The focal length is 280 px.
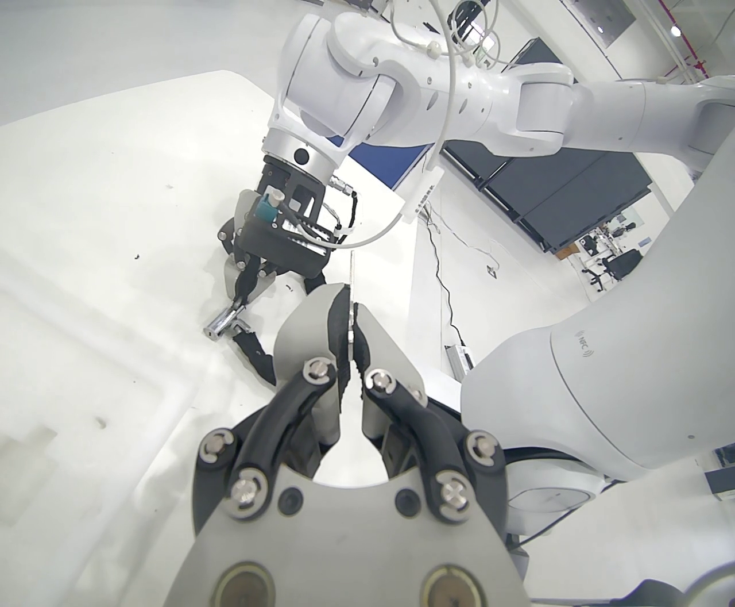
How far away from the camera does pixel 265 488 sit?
2.30 inches

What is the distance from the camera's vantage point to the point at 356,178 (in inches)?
26.82

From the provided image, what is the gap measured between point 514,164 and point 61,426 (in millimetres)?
4724

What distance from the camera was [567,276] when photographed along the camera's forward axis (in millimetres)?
4356

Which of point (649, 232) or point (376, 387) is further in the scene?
point (649, 232)

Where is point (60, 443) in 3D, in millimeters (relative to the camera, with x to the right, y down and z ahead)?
(-187, 87, 160)

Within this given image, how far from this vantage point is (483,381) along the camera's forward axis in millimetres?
458

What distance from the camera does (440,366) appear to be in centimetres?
150.0

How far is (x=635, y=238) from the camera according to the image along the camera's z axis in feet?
15.30

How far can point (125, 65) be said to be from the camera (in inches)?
52.85

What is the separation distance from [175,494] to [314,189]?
0.28 metres

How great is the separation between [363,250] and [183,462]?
425 mm

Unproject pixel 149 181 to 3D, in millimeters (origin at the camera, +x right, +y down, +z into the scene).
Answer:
(-264, -164, 345)

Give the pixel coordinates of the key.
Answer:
[351, 275]

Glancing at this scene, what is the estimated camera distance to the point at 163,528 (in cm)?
19.1

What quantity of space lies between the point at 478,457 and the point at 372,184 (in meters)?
0.74

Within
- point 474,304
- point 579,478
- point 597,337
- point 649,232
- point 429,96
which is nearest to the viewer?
point 429,96
